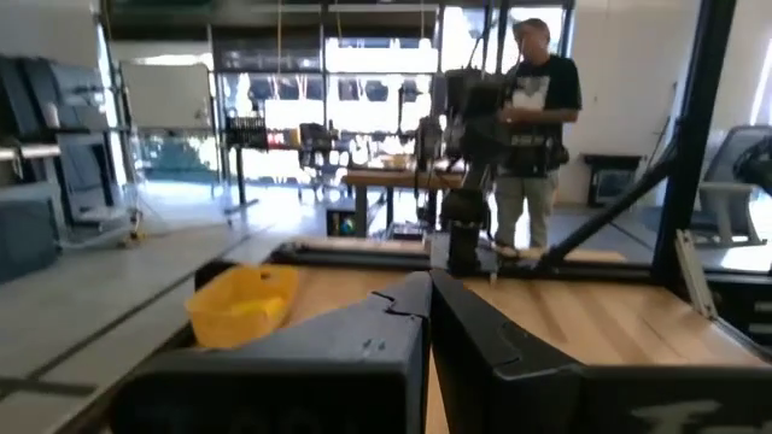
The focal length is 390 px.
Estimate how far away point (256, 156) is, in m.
4.502
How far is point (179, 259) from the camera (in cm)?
304.3
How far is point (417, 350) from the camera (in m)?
0.065
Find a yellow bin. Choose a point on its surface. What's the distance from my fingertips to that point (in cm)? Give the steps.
Where the fingertips would meet: pixel (426, 289), depth ≈ 11.0 cm
Yellow bin: pixel (243, 294), depth ≈ 59.4 cm
Ahead = object depth − fingertip depth = 59.4 − 11.0 = 48.4 cm
Right of the fingertips ≈ -23.4 cm
Down from the fingertips ≈ 9.3 cm
Straight-line distance = √(ahead² + right² + down²) = √(48.4² + (-23.4)² + 9.3²) = 54.6 cm
